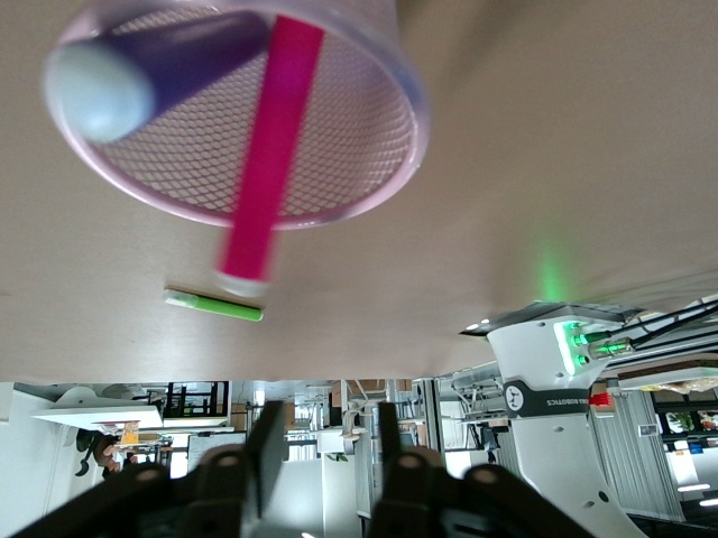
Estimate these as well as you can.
Work out which of the point at column 425, row 334 and the dark purple pen at pixel column 168, row 63 is closer to the camera. Answer in JSON.
=> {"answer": "dark purple pen at pixel column 168, row 63"}
Work out which of the point at column 606, row 355 and the magenta-pink pen at pixel column 267, row 156 is closer to the camera. Answer in JSON.
=> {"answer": "magenta-pink pen at pixel column 267, row 156"}
Work out which of the point at column 698, row 194 and the point at column 9, row 188 is closer to the camera. Answer in JSON.
=> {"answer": "point at column 9, row 188"}
Work out which of the point at column 154, row 373 and the point at column 586, row 488 is closer to the camera. Answer in JSON.
=> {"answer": "point at column 586, row 488"}
